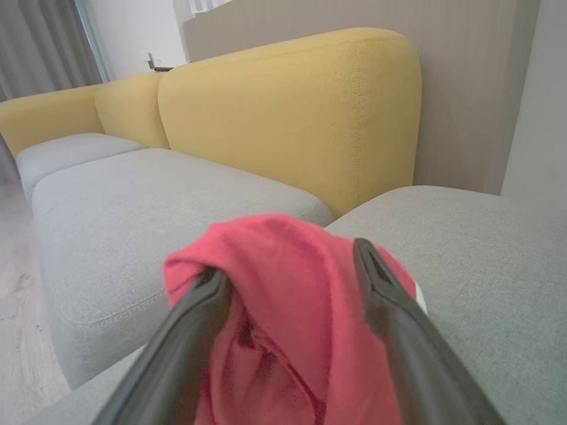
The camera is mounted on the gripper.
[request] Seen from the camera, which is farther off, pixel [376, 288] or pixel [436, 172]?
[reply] pixel [436, 172]
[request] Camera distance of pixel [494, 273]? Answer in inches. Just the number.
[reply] 12.4
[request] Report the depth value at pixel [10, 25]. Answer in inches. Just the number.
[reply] 91.9
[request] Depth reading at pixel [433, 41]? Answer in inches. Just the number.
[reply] 28.4
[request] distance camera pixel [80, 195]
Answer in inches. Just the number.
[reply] 32.0
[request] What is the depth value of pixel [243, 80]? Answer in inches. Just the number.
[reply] 33.9
